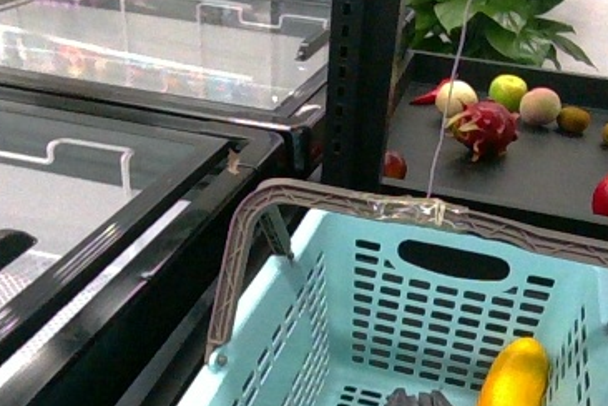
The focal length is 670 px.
Query: Which direction, right or left, would a robot push the dragon fruit at x=485, y=127 to get it to the basket at x=349, y=320?
A) left
B) right
Result: A
Query: With respect to the image's vertical axis, is the basket at x=349, y=320 displaced down or up from the dragon fruit at x=485, y=127?
A) up
B) down
Result: B
Query: Is the width of the dragon fruit at x=485, y=127 smaller than 4 cm?
A) Yes
B) No
Result: B
Query: If the robot picked up the dragon fruit at x=485, y=127 and set it down at the basket at x=349, y=320, would the object move farther from the camera or closer to the camera?
A) farther
B) closer
Result: B
